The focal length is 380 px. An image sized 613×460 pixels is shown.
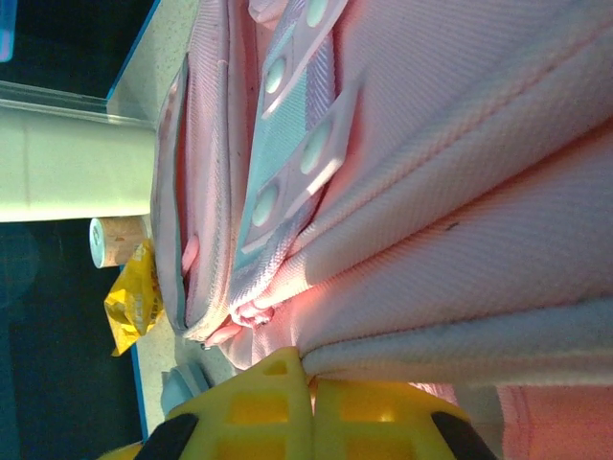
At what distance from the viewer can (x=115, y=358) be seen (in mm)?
678

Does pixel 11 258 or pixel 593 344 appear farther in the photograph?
pixel 11 258

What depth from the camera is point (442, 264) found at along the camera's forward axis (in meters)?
0.065

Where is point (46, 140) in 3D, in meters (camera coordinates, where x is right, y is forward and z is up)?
(-0.297, 0.421, 0.106)

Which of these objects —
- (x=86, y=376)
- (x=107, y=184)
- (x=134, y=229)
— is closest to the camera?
(x=107, y=184)

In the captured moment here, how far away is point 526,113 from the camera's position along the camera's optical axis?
0.054 meters

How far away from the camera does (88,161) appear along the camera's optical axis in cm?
45.5

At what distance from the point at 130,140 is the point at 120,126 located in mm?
26

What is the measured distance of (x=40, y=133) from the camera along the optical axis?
1.369ft

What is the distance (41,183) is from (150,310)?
0.666 ft

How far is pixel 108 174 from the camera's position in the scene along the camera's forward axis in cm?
47.4

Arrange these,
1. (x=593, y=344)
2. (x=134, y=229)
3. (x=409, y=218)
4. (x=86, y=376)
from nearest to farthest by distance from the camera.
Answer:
(x=593, y=344), (x=409, y=218), (x=134, y=229), (x=86, y=376)

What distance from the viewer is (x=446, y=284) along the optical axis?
63 mm

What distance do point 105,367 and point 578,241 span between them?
30.33 inches

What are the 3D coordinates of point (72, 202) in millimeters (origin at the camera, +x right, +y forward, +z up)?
(-286, 450, 38)

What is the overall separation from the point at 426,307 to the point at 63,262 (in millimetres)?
748

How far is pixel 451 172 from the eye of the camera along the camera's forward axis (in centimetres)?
6.2

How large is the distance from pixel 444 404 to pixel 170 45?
527mm

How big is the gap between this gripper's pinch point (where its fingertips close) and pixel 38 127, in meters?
0.470

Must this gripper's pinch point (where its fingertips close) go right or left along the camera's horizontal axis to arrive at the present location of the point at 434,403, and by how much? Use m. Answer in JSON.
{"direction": "right", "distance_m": 0.021}

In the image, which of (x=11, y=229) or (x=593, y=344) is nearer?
(x=593, y=344)

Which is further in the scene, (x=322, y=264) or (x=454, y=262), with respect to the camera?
(x=322, y=264)

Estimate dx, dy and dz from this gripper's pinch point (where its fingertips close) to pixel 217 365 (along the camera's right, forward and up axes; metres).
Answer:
(-0.102, 0.324, -0.112)

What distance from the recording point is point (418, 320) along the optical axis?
0.065 meters

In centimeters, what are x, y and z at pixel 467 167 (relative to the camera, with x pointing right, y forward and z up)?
(2.6, 6.0, 1.1)

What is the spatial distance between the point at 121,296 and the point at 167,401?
163mm

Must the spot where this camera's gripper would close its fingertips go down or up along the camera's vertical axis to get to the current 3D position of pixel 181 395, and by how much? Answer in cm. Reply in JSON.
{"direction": "down", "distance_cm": 14.4}
